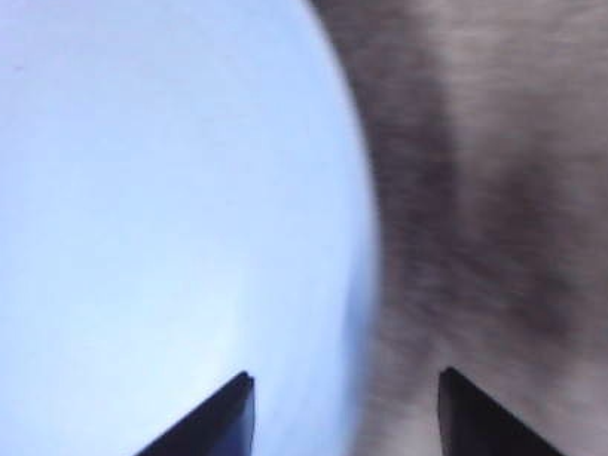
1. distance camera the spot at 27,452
7.6 in.
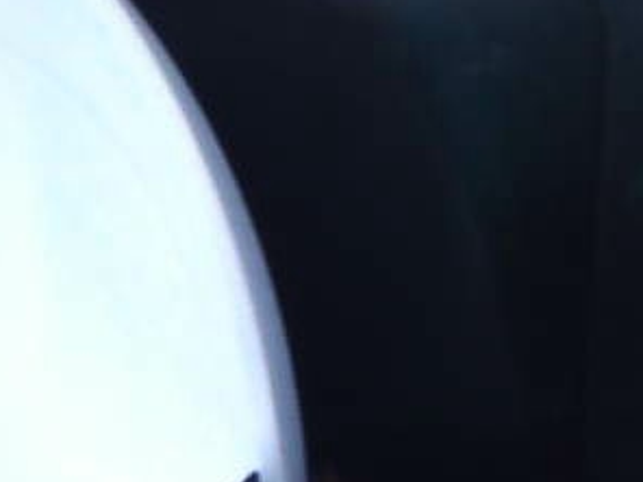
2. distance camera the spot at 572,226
4.4 in.
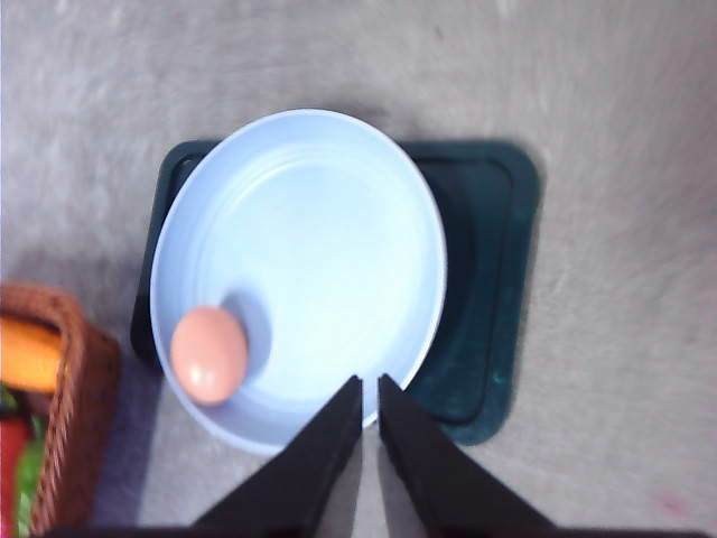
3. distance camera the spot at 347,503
3.4 in.
